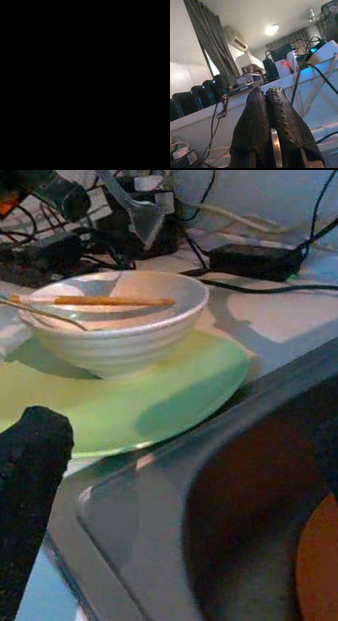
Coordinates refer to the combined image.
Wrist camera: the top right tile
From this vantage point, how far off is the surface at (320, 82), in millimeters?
423 mm
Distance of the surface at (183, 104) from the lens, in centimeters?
62.0 cm
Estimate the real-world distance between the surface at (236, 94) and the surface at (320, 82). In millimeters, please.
259 mm
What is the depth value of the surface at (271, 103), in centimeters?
7.5 cm
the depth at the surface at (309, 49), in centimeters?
44.9 cm
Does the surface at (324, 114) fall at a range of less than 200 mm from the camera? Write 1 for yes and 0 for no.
0
